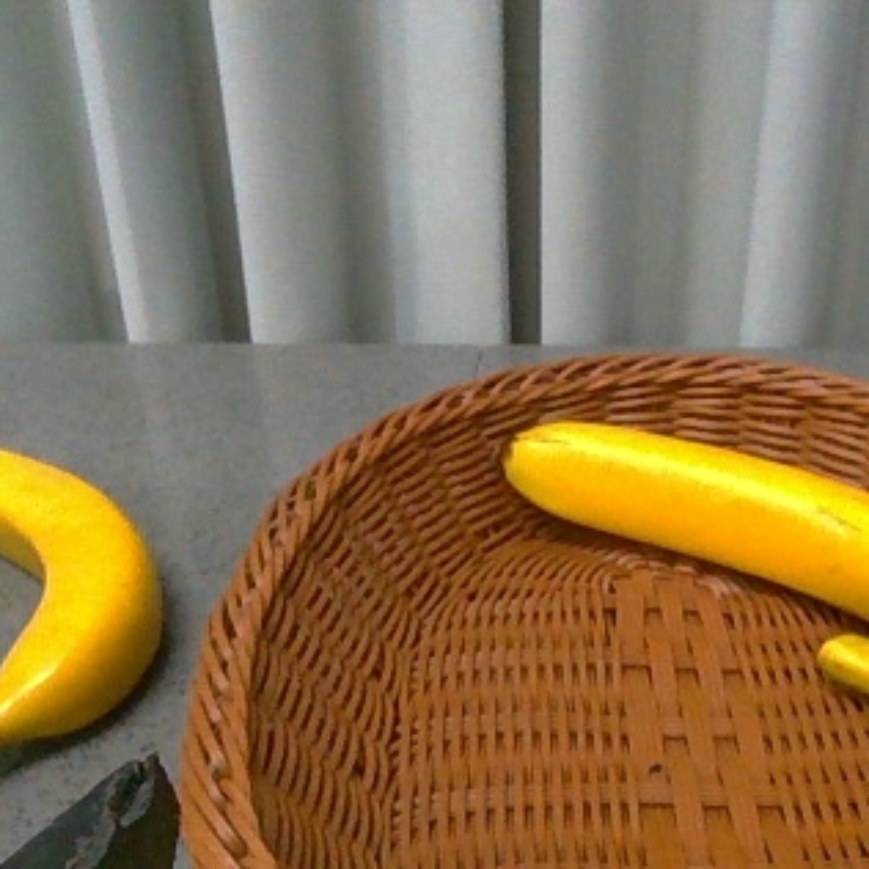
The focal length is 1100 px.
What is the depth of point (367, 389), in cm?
58.8
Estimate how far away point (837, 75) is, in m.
0.575
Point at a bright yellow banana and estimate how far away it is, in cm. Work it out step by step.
Pixel: (790, 526)
Opposite edges: (746, 570), (786, 465)
Size in pixels = sqrt((786 - 746)**2 + (570 - 465)**2) = 112 px
Real size ~ 3.9 cm
Depth = focal length * real size / size in pixels = 1100 * 3.9 / 112 = 38.3 cm
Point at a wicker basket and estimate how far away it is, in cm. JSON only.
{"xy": [534, 787], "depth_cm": 31.1}
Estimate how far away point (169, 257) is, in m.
0.639
